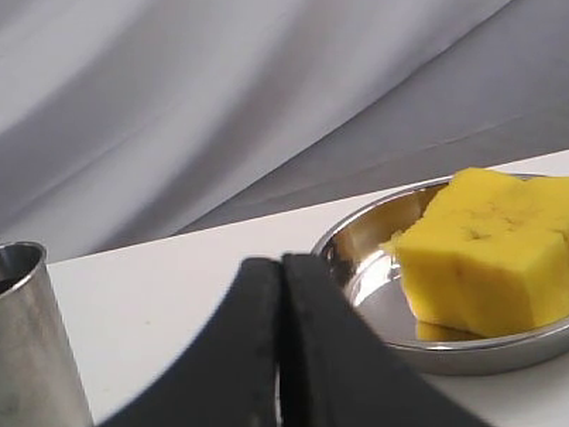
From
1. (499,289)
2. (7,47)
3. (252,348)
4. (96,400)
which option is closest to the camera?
(252,348)

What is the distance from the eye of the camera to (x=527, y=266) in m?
0.384

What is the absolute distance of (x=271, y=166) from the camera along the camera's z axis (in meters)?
1.074

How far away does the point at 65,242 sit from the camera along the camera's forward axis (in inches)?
43.16

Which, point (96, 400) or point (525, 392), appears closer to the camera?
point (525, 392)

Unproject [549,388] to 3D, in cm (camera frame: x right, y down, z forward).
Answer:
(14.7, 9.6, 40.3)

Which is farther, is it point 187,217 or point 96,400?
point 187,217

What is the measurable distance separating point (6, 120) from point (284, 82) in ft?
1.305

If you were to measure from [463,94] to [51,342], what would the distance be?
762 millimetres

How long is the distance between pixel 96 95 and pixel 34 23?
0.126 metres

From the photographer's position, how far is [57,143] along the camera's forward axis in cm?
100.9

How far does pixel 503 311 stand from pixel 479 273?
2.6 centimetres

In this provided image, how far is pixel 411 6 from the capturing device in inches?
36.83

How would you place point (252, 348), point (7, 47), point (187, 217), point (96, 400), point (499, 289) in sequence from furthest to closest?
point (187, 217)
point (7, 47)
point (96, 400)
point (499, 289)
point (252, 348)

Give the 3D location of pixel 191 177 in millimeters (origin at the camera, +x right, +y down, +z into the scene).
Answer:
(-145, -56, 1076)

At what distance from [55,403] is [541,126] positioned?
835 mm

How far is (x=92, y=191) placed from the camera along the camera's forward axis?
1062 mm

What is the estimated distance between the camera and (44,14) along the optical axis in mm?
911

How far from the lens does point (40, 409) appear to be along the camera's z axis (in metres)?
0.383

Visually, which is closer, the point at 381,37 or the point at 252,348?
the point at 252,348

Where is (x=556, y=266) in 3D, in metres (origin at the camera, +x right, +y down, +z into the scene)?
(0.153, 0.029, 0.399)

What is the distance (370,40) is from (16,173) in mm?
551

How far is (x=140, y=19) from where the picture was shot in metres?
0.923
